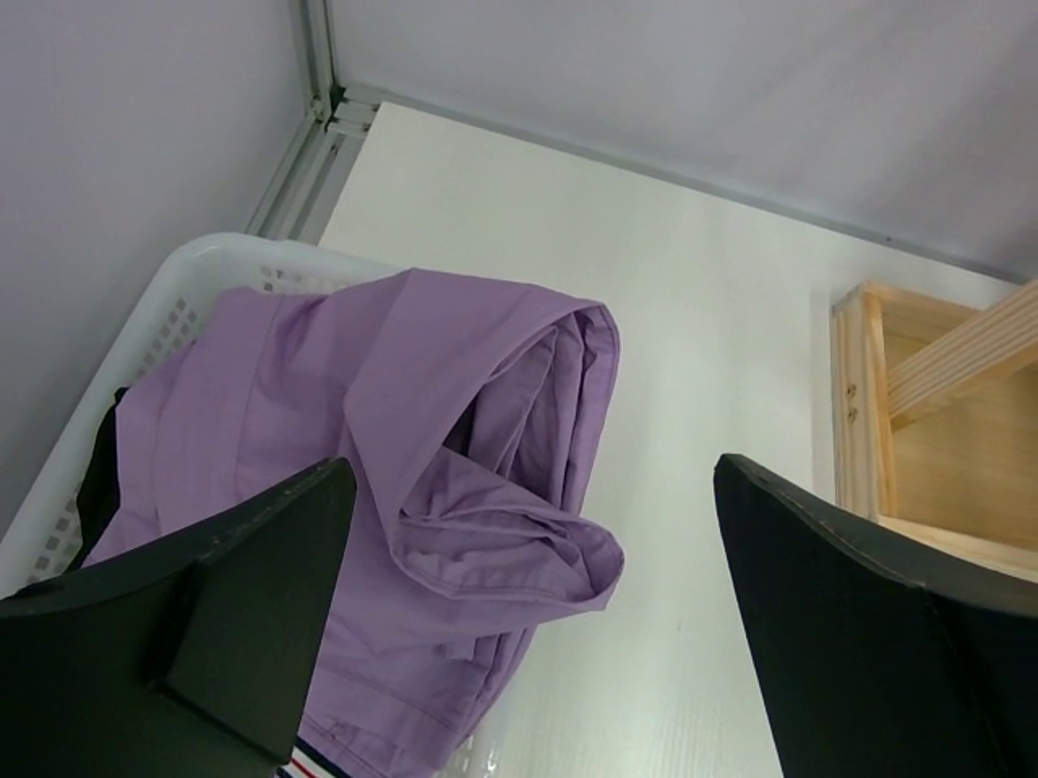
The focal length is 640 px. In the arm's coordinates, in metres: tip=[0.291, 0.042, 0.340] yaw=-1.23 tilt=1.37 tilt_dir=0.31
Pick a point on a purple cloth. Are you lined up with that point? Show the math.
Purple cloth: pixel (471, 551)
Spot straight below the gripper: (476, 586)
Offset right in the picture ≈ -0.003 m
Offset up in the picture ≈ 0.016 m
Picture right, in the arm's axes = (cos(yaw), sin(yaw)) = (cos(-1.23), sin(-1.23)) = (0.334, -0.942)
Picture up, in the arm's axes = (-sin(yaw), cos(yaw)) = (0.942, 0.334)
Move = offset right × picture right + offset up × picture up = -0.003 × (0.334, -0.942) + 0.016 × (0.942, 0.334) = (0.014, 0.008) m
New position = tip + move = (0.291, 0.042) + (0.014, 0.008) = (0.305, 0.050) m
Distance to move = √(0.014² + 0.008²) = 0.016 m
Lined up (within 0.02 m)? 0.016 < 0.02, so yes
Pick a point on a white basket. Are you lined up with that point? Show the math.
White basket: pixel (211, 266)
Spot straight below the gripper: (476, 586)
Offset right in the picture ≈ -0.178 m
Offset up in the picture ≈ 0.213 m
Picture right, in the arm's axes = (cos(yaw), sin(yaw)) = (cos(-1.23), sin(-1.23)) = (0.334, -0.942)
Picture up, in the arm's axes = (-sin(yaw), cos(yaw)) = (0.942, 0.334)
Move = offset right × picture right + offset up × picture up = -0.178 × (0.334, -0.942) + 0.213 × (0.942, 0.334) = (0.141, 0.239) m
New position = tip + move = (0.291, 0.042) + (0.141, 0.239) = (0.432, 0.281) m
Distance to move = √(0.141² + 0.239²) = 0.277 m
Lined up (within 0.02 m)? 0.277 ≥ 0.02, so no
